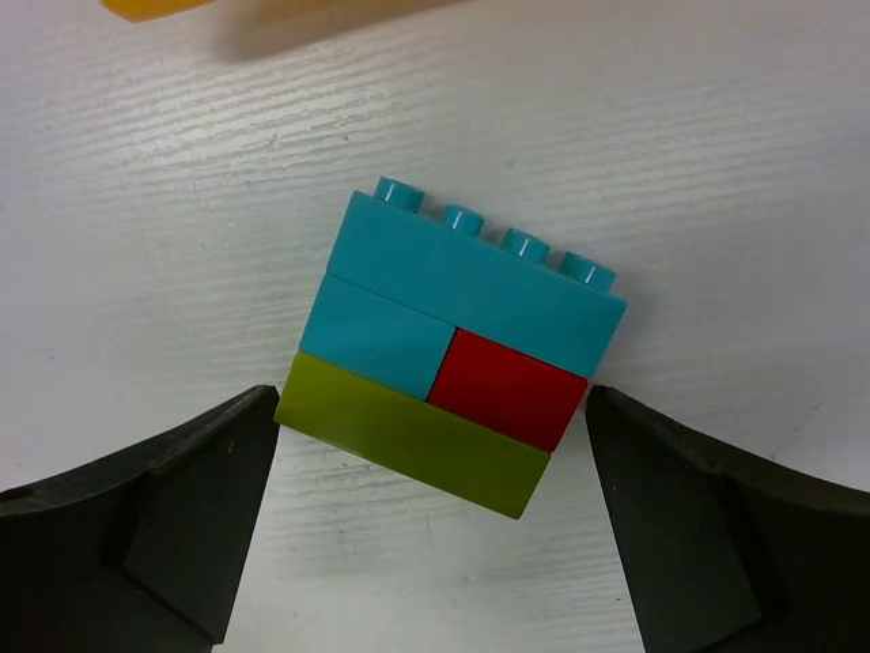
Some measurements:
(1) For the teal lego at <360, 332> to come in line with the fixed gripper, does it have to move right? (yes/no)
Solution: Yes
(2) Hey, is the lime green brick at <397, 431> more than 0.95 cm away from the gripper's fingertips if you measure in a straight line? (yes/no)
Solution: Yes
